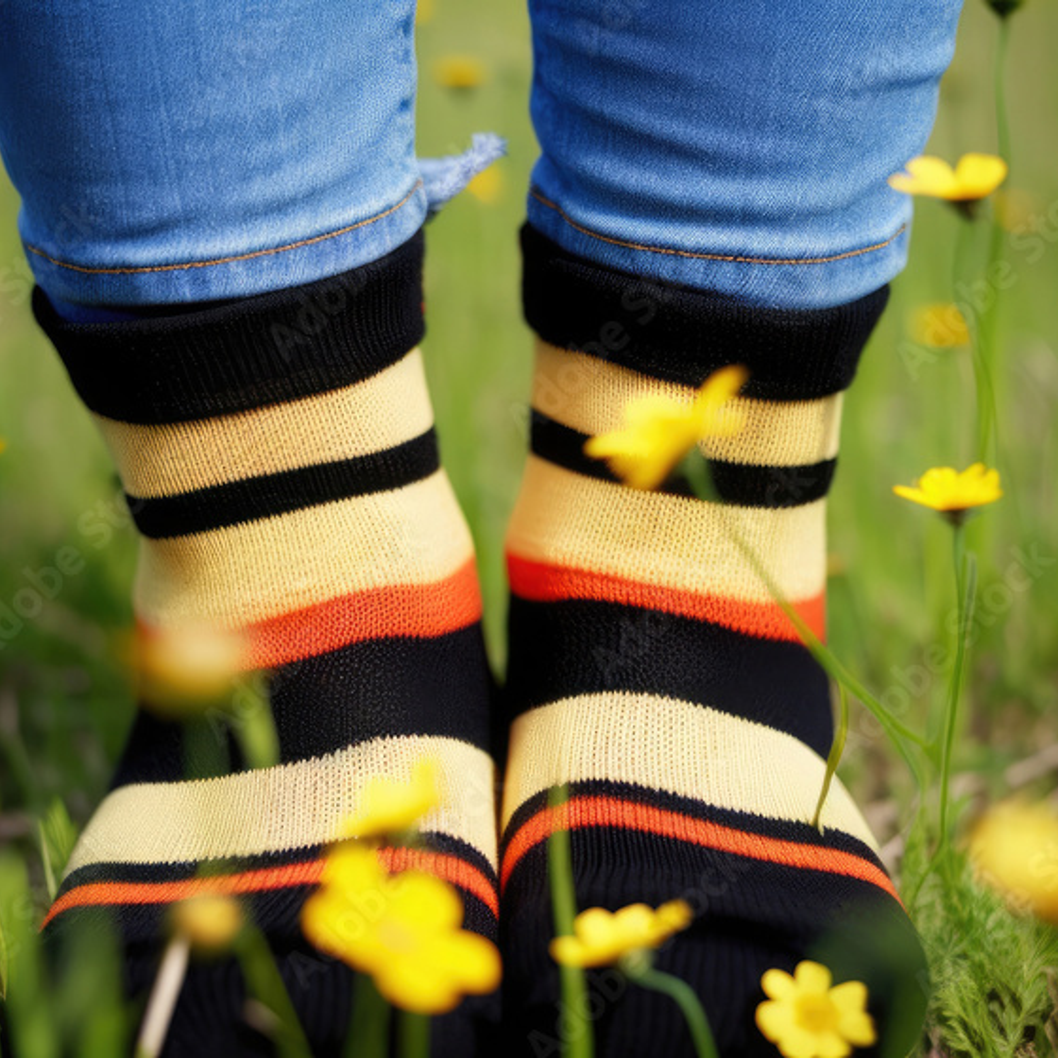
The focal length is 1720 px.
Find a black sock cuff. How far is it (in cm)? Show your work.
Pixel: (246, 346)
Edges: (72, 380), (420, 312)
Apparent size = sqrt((420 - 72)^2 + (380 - 312)^2) = 355 px
Real size ≈ 8.9 cm
Depth = focal length * real size / apparent size = 1720 * 8.9 / 355 = 43.1 cm
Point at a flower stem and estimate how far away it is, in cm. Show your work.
Pixel: (953, 681)
Edges: (941, 845), (1004, 23)
Apparent size = sqrt((1004 - 941)^2 + (845 - 23)^2) = 824 px
Real size ≈ 20.4 cm
Depth = focal length * real size / apparent size = 1720 * 20.4 / 824 = 42.6 cm
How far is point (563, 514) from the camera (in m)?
0.490
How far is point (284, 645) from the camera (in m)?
0.462
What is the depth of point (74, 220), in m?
0.411
